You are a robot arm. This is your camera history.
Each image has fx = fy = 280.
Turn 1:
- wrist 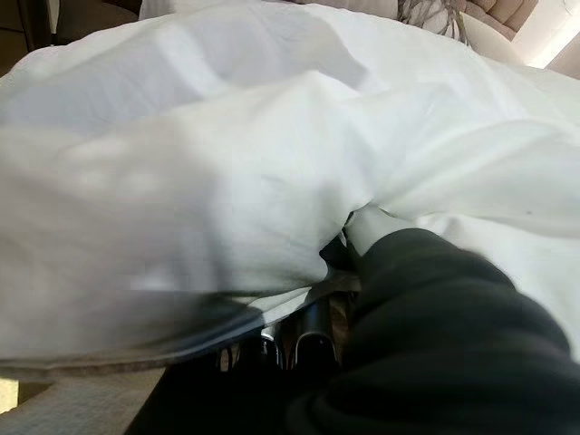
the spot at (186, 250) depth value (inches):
2.5
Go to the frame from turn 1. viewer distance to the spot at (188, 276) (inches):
2.6
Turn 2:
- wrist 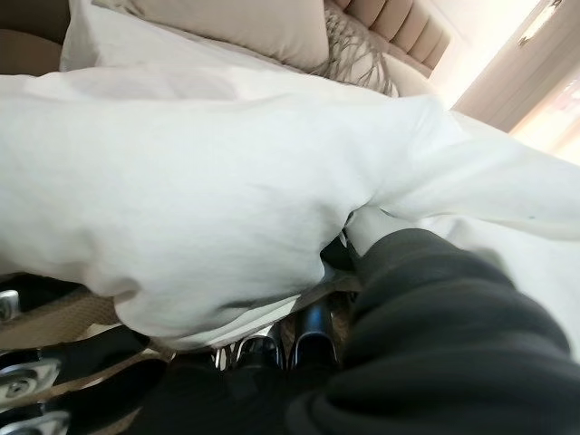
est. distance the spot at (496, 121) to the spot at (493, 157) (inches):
110.2
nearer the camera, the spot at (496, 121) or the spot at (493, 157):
spot at (493, 157)
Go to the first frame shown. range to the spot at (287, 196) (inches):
2.7
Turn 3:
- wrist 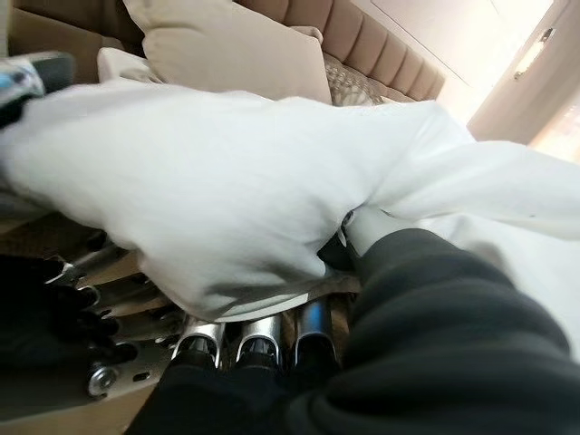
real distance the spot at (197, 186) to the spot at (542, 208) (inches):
3.7
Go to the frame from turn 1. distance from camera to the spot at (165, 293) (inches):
2.6
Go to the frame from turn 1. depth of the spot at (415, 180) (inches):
3.3
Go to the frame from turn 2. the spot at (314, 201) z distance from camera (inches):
2.8
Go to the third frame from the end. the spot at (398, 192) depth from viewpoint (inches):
3.2
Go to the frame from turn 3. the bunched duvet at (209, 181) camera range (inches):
2.7
